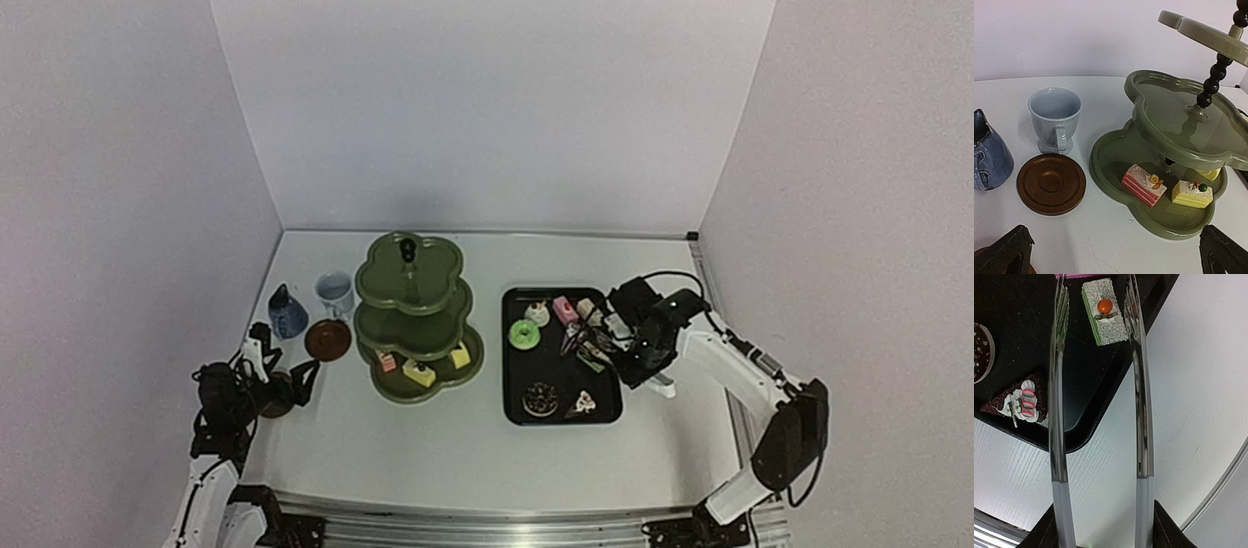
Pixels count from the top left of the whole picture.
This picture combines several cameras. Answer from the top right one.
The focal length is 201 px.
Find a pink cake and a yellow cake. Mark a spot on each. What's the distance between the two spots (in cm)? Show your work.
Pink cake: at (1144, 184), depth ~ 29.4 cm
Yellow cake: at (1191, 194), depth ~ 30.0 cm
Offset in the image plane ~ 8.2 cm
Depth offset = 30.0 - 29.4 = 0.6 cm
Distance = sqrt(offset in the image plane**2 + depth offset**2) = sqrt(8.2**2 + 0.6**2) = 8.2 cm
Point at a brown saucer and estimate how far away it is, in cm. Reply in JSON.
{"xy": [1050, 183], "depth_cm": 29.5}
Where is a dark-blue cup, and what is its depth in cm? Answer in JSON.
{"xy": [982, 156], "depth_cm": 22.7}
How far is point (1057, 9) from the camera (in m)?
0.42
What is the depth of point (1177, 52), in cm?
63.6
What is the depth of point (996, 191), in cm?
26.5
